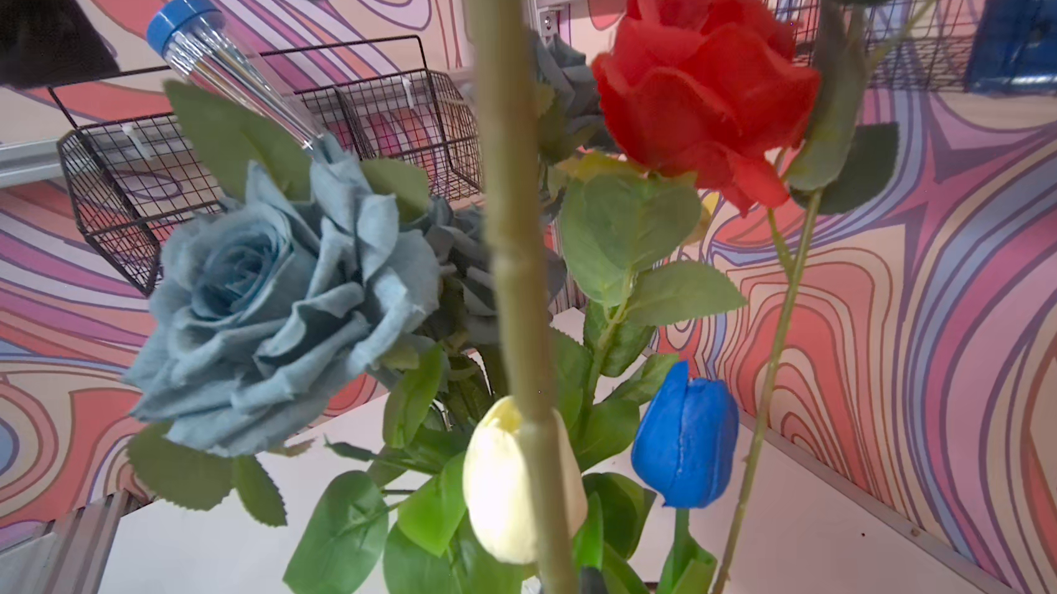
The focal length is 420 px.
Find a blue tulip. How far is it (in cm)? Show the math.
Pixel: (685, 434)
Edge pixels: (663, 496), (721, 381)
Apparent size = sqrt((721 - 663)^2 + (496 - 381)^2) = 129 px
Physical size ≈ 4.2 cm
Distance from the camera = focal length * physical size / apparent size = 420 * 4.2 / 129 = 13.7 cm
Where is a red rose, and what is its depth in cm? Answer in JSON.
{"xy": [699, 91], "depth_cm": 11.8}
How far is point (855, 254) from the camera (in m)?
0.402
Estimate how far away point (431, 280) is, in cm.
14.5
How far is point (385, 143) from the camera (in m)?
0.542
